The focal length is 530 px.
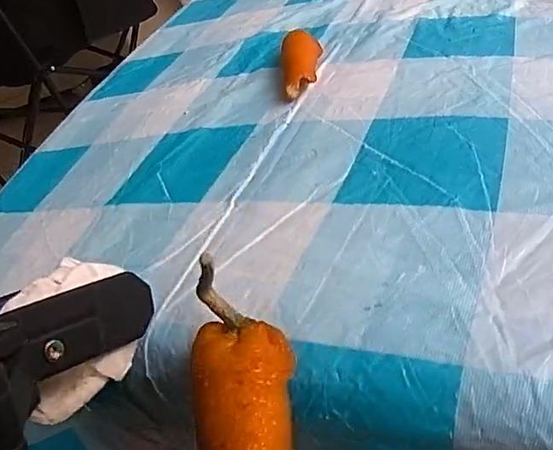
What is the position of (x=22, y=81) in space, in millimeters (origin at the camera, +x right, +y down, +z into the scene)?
(-564, -359, 1090)

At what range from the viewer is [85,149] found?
0.290 metres

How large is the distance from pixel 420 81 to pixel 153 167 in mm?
126

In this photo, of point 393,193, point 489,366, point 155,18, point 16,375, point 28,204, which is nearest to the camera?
point 16,375

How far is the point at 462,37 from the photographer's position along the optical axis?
9.77 inches

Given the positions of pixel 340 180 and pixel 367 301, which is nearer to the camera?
pixel 367 301

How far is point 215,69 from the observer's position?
1.020 ft

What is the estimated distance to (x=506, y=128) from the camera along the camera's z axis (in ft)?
0.592

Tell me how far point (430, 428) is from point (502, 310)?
0.035 meters

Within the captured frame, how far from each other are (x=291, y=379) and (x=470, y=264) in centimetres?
5.8

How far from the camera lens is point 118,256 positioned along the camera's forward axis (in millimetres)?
195

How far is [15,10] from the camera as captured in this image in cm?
91.7

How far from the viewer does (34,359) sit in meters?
0.099

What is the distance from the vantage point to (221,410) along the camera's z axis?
0.111 metres

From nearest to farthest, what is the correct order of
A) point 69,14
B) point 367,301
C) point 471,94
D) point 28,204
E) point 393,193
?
point 367,301, point 393,193, point 471,94, point 28,204, point 69,14

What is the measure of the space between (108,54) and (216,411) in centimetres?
151.7

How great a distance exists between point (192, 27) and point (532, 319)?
0.358 meters

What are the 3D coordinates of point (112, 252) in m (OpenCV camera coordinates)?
(-0.063, 0.009, 0.199)

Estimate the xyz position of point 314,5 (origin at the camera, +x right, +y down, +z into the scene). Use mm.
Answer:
(27, -154, 345)

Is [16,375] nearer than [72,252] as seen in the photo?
Yes

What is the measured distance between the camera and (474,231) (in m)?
0.146

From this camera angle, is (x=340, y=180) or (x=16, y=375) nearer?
(x=16, y=375)

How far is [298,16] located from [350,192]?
0.667 feet
